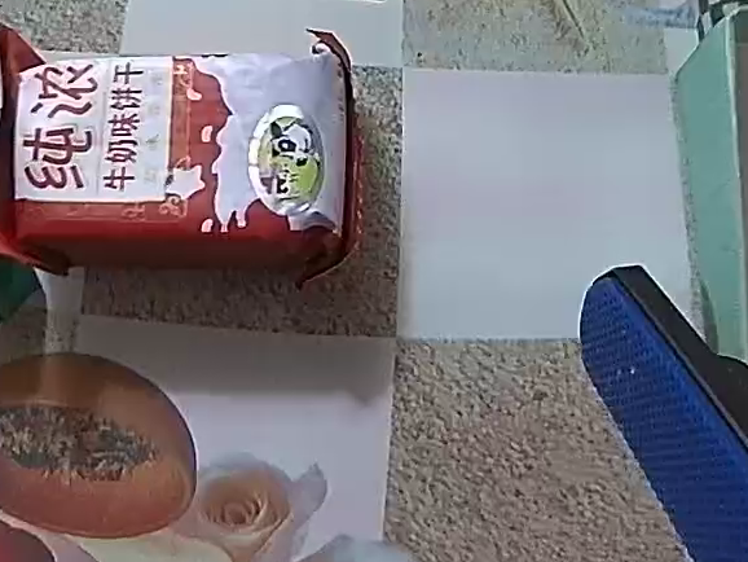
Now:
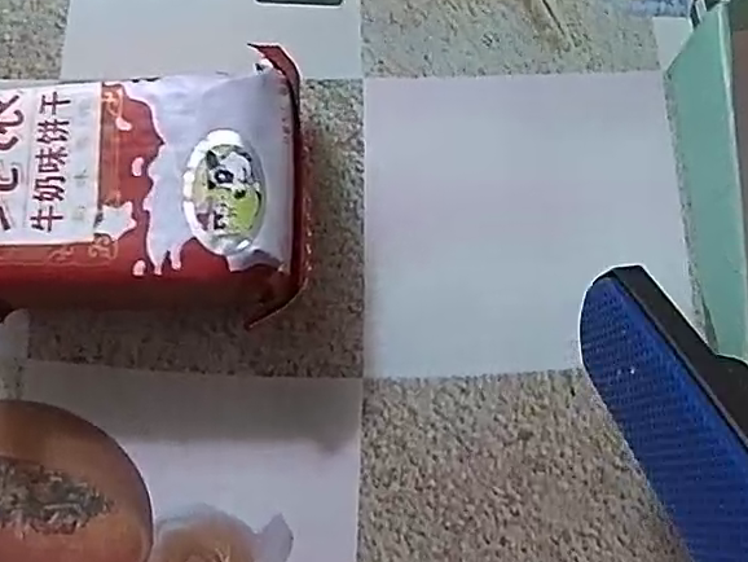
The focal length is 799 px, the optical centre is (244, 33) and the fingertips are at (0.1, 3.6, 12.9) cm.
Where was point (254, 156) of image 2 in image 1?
[314, 129]
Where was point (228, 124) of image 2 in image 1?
[291, 99]
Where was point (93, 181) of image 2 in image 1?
[164, 146]
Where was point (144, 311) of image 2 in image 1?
[196, 270]
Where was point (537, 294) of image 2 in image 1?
[552, 273]
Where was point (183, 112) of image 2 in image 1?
[250, 86]
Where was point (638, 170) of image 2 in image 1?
[644, 164]
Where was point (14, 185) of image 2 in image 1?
[88, 147]
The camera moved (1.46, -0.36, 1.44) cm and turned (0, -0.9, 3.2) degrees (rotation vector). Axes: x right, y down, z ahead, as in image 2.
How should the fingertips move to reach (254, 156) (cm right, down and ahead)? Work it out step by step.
Match in image 1: (314, 129)
Lens distortion: small
With the camera's turn undone = (314, 129) rotated by (0, 0.9, -3.2) degrees = (332, 125)
Disparity in x = 332 - 254 = 78 px
Pixels from centre = 332 - 244 = 88 px
Depth = (focal length * move right - pixels from centre * move ahead) / disparity = (799 * 1.46 - 88 * 1.44) / 78 = (1166.54 - 126.72) / 78 = 1039.82 / 78 = 13.3 cm
Right of the camera = (x - centre x) * depth / focal length = (254 - 244) * 13.3 / 799 = 0.2 cm
Down from the camera = (y - centre y) * depth / focal length = (156 - 33) * 13.3 / 799 = 2.0 cm
From the fingertips = (right, down, depth) - fingertips = (0.2, 2.0, 13.3) - (0.1, 3.6, 12.9) = (0.1, -1.6, 0.4) cm
Between the fingers? maybe
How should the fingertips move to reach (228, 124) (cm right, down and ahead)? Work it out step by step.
Match in image 1: (291, 99)
Lens distortion: small
With the camera's turn undone = (291, 99) rotated by (0, 0.9, -3.2) degrees = (307, 96)
Disparity in x = 307 - 228 = 79 px
Pixels from centre = 307 - 244 = 63 px
Depth = (focal length * move right - pixels from centre * move ahead) / disparity = (799 * 1.46 - 63 * 1.44) / 79 = (1166.54 - 90.72) / 79 = 1075.82 / 79 = 13.6 cm
Right of the camera = (x - centre x) * depth / focal length = (228 - 244) * 13.6 / 799 = -0.3 cm
Down from the camera = (y - centre y) * depth / focal length = (124 - 33) * 13.6 / 799 = 1.5 cm
From the fingertips = (right, down, depth) - fingertips = (-0.3, 1.5, 13.6) - (0.1, 3.6, 12.9) = (-0.4, -2.1, 0.7) cm
Between the fingers? no
